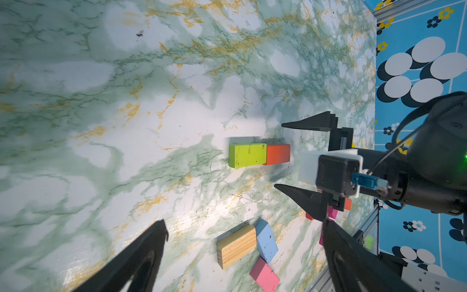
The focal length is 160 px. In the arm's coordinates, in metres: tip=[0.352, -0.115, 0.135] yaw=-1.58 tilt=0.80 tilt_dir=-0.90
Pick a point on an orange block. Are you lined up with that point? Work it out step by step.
Orange block: pixel (277, 154)
Spot straight below the gripper: (176, 184)
Gap right in the image ≈ 0.159 m
Gap up in the image ≈ 0.023 m
Image right, in the arm's axes = (cos(yaw), sin(yaw)) = (cos(-1.58), sin(-1.58)) = (-0.009, -1.000)
Image up, in the arm's axes = (-sin(yaw), cos(yaw)) = (1.000, -0.009)
Move = gap right · image right + gap up · image up = 0.159 · (-0.009, -1.000) + 0.023 · (1.000, -0.009) = (0.022, -0.159) m
Goal = tip + move = (0.352, -0.115) + (0.022, -0.159) = (0.374, -0.274) m
Distance to move = √(0.022² + (-0.159)²) = 0.161 m
Lined up (within 0.02 m)? 0.161 ≥ 0.02, so no
